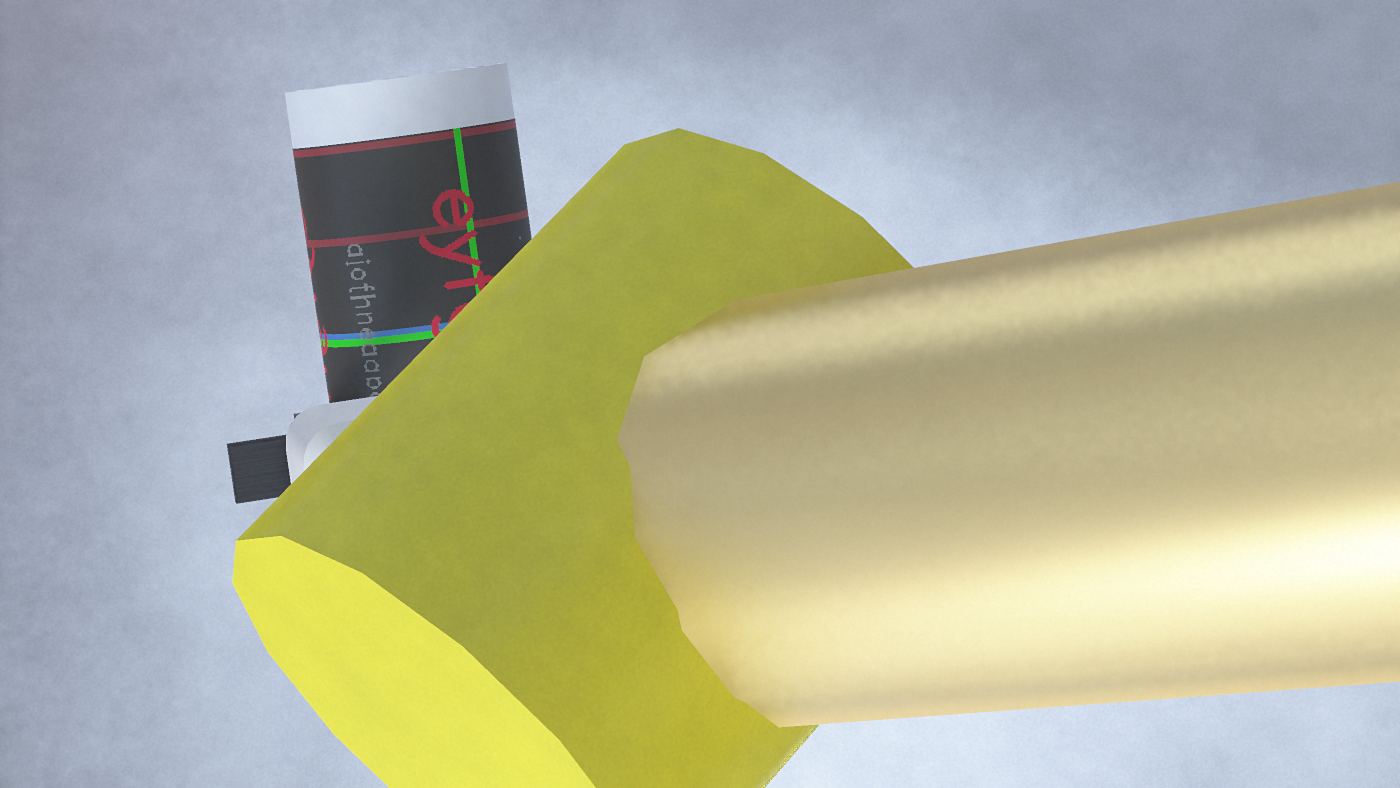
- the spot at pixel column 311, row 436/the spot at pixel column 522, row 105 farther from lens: spot at pixel column 522, row 105
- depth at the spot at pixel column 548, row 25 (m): 1.33
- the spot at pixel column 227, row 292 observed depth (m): 1.27
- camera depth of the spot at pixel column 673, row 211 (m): 0.68
